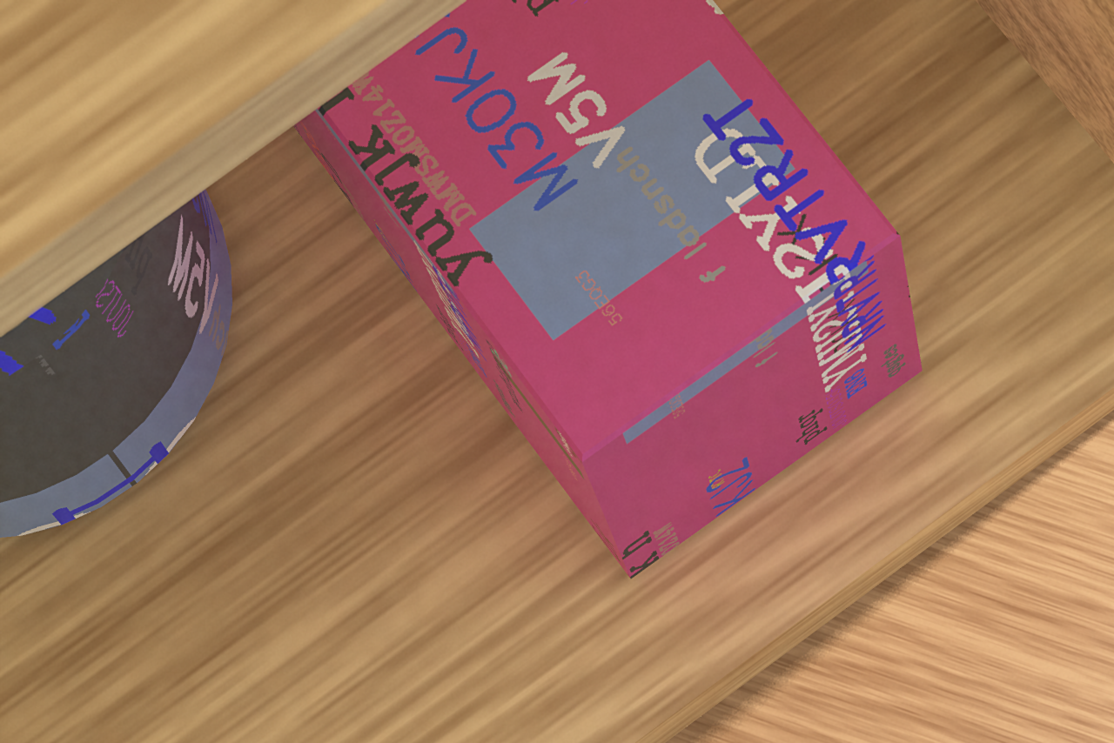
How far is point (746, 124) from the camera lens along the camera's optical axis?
2.453ft

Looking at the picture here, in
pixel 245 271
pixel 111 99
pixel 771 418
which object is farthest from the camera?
pixel 245 271

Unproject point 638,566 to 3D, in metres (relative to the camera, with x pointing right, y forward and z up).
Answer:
(0.014, 0.798, -0.034)

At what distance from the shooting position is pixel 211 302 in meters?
0.81

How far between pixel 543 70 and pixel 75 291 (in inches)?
3.39

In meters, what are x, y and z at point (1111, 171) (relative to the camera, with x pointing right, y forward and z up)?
(0.100, 0.814, 0.036)

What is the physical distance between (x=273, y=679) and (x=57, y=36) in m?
0.32

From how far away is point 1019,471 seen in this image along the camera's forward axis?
80.7cm

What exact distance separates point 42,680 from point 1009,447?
177 millimetres

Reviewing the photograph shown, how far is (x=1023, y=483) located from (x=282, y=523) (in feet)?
0.44

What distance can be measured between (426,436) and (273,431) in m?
0.03

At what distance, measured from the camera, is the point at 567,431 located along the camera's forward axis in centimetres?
73.5

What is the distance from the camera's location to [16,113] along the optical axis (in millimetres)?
493

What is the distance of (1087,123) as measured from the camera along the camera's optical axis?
81.2 centimetres

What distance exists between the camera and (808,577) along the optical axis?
798 millimetres

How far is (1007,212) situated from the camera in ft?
2.67

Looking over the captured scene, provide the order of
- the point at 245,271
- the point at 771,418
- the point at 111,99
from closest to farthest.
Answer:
the point at 111,99 → the point at 771,418 → the point at 245,271

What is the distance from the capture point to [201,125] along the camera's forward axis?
19.30 inches

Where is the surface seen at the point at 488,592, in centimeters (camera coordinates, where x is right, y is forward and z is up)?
(-1.2, 80.4, -3.9)

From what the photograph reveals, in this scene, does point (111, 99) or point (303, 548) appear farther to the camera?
point (303, 548)

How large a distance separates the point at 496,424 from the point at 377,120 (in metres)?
0.08

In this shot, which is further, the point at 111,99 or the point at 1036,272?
the point at 1036,272
